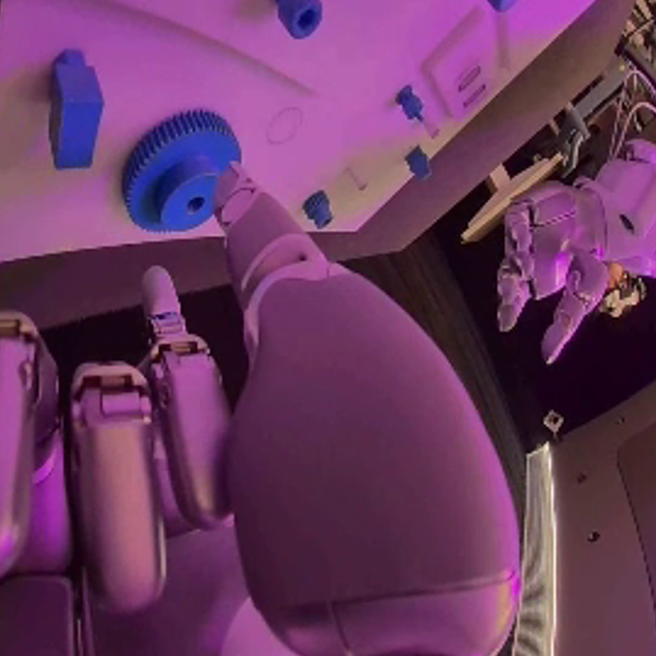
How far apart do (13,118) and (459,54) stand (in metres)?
0.25

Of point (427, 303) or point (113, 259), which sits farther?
point (427, 303)

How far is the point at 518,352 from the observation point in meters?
2.47

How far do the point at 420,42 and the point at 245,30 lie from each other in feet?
0.41

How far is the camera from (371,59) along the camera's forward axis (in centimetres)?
15.9

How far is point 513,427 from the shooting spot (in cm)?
227.6

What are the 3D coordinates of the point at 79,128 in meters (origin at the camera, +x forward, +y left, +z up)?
(0.066, 0.066, 0.046)

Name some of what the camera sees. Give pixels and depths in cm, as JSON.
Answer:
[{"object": "blue toothed gear", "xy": [179, 169], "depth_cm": 12.3}]

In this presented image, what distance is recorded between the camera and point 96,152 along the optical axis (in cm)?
10.0

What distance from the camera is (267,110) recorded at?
14.8 centimetres

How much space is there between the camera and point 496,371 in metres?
2.39

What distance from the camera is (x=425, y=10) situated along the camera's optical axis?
0.15m

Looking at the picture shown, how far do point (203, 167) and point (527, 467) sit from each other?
2854mm

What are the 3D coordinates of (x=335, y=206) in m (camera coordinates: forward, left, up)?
(0.305, -0.009, 0.092)

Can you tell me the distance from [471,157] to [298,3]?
0.45 metres

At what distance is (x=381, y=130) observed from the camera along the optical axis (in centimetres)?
23.8

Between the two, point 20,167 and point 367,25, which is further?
point 367,25

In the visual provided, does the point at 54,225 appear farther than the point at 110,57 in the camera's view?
Yes
